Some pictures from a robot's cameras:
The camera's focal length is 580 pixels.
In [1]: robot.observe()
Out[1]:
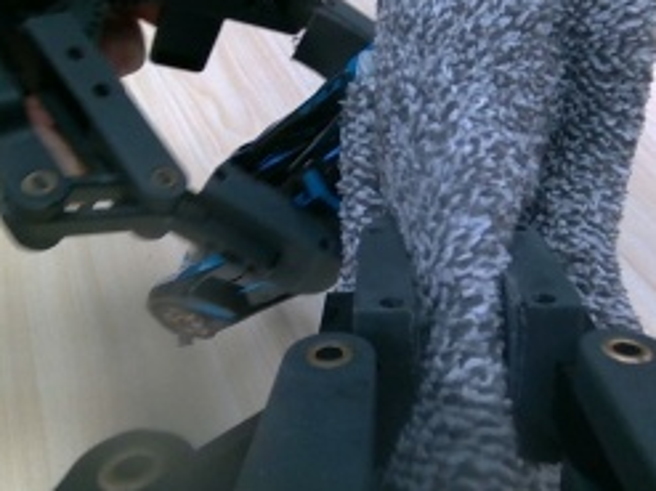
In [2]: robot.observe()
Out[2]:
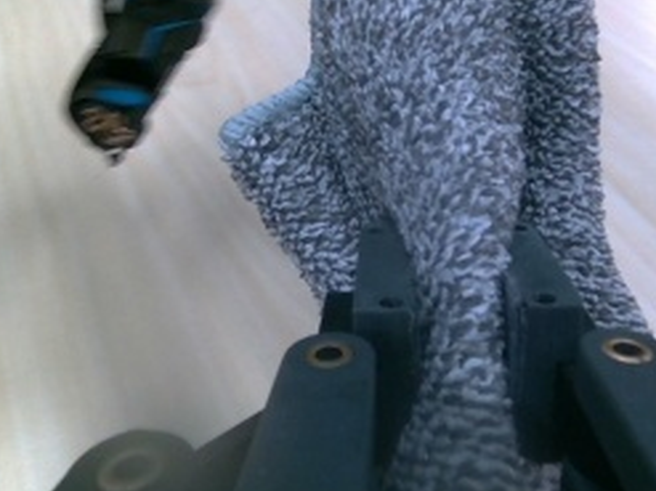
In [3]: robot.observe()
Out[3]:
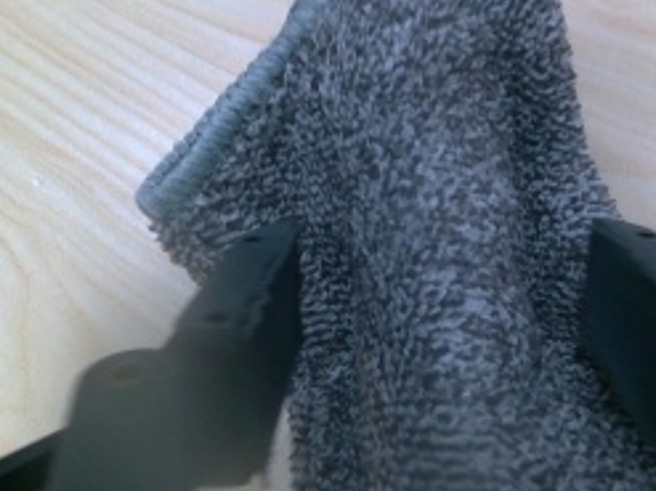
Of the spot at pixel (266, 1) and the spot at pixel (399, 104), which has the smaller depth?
the spot at pixel (399, 104)
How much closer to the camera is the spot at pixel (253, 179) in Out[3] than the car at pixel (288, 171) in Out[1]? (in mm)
35 mm
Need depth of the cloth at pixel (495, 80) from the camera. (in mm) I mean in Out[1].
~85 mm
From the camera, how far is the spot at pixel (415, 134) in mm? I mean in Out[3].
~91 mm
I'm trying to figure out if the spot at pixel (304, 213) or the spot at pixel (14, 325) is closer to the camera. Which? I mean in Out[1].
the spot at pixel (304, 213)
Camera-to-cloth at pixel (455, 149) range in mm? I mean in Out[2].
~87 mm
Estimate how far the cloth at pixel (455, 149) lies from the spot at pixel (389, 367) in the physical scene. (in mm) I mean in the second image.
~34 mm
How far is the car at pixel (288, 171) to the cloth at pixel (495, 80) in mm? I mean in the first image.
~69 mm
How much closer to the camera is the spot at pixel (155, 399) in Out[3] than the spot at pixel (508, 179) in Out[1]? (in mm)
22 mm
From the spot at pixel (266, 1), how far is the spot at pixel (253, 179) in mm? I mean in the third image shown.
~112 mm
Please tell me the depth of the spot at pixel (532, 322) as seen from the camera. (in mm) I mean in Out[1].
~73 mm
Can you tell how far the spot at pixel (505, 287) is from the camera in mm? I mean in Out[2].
~82 mm
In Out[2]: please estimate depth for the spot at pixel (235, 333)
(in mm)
~245 mm
